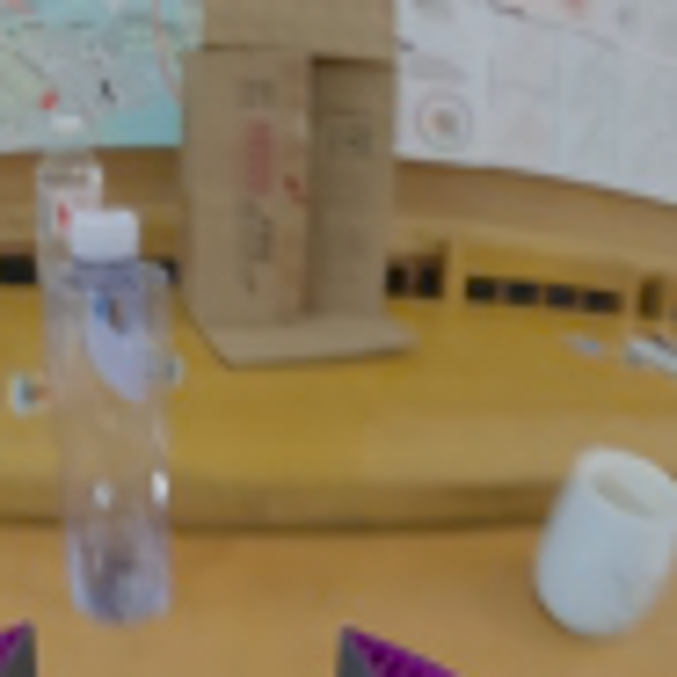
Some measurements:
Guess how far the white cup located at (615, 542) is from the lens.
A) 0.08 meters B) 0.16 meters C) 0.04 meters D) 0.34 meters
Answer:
D)
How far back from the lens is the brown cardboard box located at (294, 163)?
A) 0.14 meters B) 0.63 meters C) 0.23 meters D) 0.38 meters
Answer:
B)
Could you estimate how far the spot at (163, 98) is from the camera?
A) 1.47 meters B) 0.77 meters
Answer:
B)
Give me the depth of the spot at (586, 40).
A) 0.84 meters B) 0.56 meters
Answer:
A)
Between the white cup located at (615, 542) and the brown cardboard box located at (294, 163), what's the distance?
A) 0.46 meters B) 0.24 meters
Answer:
A)
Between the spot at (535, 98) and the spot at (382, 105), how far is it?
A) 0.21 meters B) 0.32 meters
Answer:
B)
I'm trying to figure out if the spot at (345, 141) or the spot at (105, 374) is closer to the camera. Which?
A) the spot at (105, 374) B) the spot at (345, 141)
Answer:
A)
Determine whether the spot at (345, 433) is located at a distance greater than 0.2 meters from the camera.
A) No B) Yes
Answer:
B)
